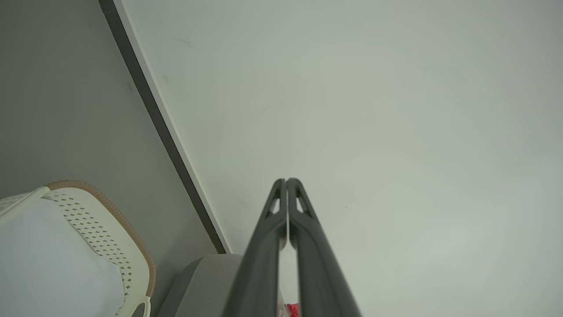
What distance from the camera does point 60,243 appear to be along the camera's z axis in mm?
362

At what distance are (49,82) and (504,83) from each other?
41.61 inches

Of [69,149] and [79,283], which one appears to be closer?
[79,283]

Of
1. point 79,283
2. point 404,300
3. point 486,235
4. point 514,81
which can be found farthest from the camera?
point 404,300

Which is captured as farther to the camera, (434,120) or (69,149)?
(434,120)

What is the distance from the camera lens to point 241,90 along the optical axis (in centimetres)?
61.4

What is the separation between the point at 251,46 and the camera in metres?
0.552

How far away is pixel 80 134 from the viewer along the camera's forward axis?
18.11 inches

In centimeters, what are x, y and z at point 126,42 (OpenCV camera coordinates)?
(-42.2, -33.9, 56.2)

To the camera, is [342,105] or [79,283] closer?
[79,283]

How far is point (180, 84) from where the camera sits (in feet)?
2.031

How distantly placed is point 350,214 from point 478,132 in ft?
1.550

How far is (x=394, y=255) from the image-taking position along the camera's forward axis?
3.024ft

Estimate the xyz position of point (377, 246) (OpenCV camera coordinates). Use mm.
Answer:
(404, 332, 902)

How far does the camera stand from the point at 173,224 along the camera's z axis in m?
0.741

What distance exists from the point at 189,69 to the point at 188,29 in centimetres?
9.7

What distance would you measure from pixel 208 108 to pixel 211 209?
1.383ft

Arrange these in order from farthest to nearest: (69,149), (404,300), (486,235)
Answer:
(404,300), (486,235), (69,149)

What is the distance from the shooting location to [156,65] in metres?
0.596

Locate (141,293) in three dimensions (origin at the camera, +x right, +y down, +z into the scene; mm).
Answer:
(-288, 258, 426)

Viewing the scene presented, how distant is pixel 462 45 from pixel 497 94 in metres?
0.175

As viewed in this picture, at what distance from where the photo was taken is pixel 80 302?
1.223 ft

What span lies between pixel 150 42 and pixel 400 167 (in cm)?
82.7
